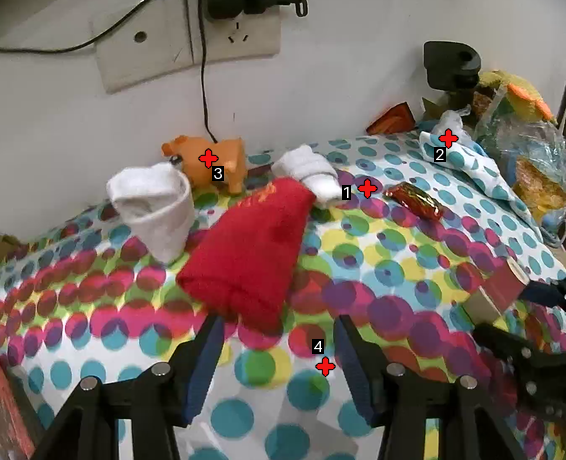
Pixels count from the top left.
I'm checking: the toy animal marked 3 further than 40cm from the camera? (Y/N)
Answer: N
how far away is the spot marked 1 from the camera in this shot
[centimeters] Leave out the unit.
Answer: 24.7
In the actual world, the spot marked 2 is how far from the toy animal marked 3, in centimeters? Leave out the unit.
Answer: 29.8
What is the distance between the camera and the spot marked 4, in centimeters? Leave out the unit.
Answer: 13.3
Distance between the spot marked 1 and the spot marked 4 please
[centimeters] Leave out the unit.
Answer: 17.7
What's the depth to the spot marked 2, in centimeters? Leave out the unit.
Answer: 27.5
